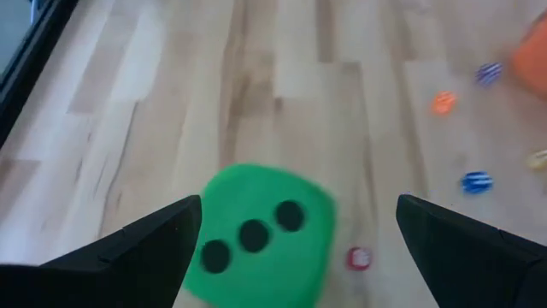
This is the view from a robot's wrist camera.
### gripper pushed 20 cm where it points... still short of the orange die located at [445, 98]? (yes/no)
no

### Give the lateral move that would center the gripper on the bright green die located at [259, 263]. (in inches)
left: 0.7 in

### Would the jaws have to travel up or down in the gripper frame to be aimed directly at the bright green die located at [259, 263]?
down

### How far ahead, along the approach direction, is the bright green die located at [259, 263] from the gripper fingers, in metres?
roughly 0.014 m

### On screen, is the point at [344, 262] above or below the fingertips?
below

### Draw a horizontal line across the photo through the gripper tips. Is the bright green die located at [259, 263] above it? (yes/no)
no

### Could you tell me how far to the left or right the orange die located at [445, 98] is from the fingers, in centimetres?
right: 14.3 cm

